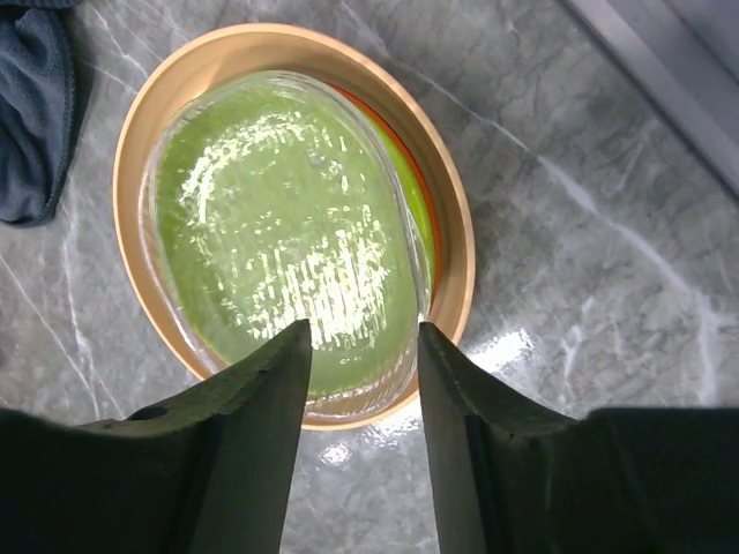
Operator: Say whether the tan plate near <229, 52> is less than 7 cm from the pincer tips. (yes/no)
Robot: No.
